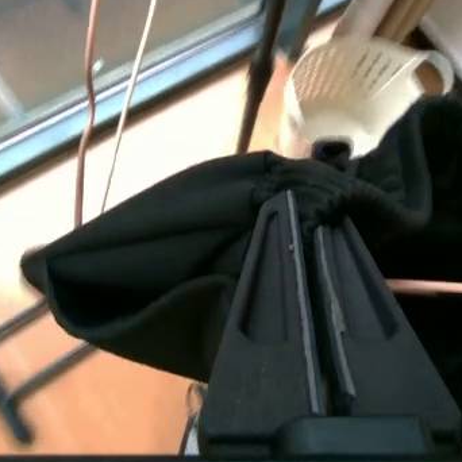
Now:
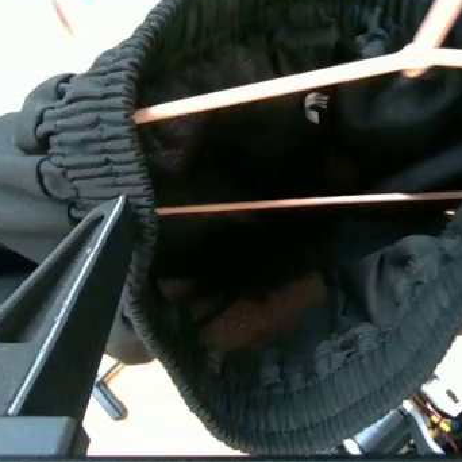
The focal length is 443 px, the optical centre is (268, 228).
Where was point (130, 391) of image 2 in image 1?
[39, 412]
